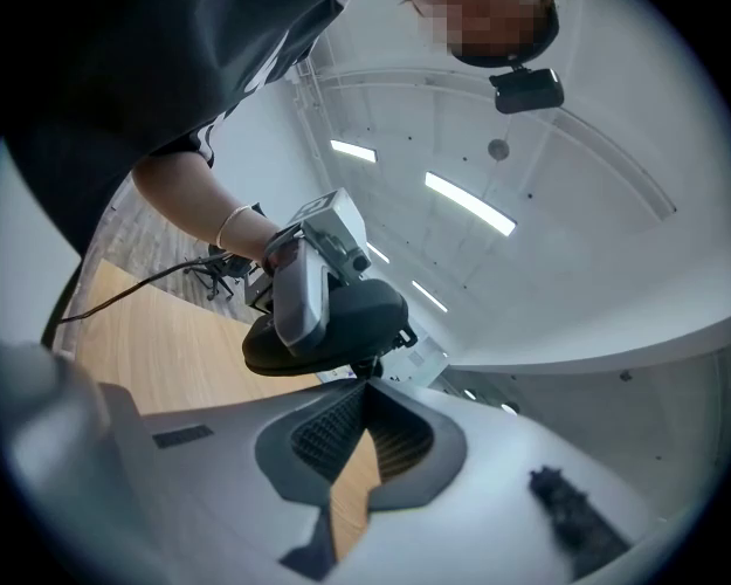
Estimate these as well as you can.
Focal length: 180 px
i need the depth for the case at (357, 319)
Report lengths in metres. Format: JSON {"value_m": 0.111}
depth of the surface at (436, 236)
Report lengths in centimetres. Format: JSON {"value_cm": 375.8}
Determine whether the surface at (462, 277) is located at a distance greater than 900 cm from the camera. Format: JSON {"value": false}
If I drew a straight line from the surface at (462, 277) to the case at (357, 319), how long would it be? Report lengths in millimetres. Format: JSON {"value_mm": 4489}
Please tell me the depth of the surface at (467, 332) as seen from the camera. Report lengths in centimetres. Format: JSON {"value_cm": 482.8}
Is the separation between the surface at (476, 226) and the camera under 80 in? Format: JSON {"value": false}
